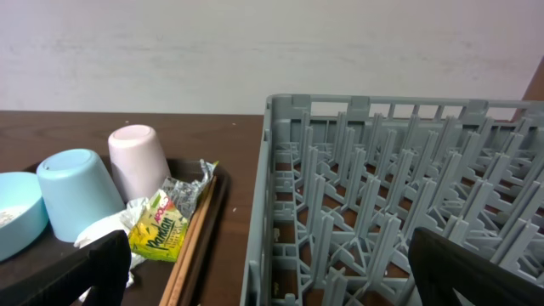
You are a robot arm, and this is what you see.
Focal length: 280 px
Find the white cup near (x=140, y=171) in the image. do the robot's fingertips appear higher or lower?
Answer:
Lower
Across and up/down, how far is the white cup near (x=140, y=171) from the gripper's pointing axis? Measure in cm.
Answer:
Left: 15.9 cm / down: 9.0 cm
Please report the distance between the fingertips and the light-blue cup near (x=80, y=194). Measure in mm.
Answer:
Approximately 268 mm
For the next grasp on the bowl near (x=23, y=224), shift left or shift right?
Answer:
Left
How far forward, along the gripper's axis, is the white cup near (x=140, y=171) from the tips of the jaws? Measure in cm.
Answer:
Approximately 22.3 cm
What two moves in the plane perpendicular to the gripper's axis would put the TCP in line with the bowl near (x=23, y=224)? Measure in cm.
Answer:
Left: 24.9 cm / down: 11.0 cm
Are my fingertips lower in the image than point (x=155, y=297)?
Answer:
No
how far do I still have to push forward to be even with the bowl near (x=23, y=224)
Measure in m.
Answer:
Approximately 0.146 m
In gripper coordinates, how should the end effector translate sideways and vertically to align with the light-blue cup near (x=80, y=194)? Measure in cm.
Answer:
Left: 19.5 cm / down: 8.4 cm
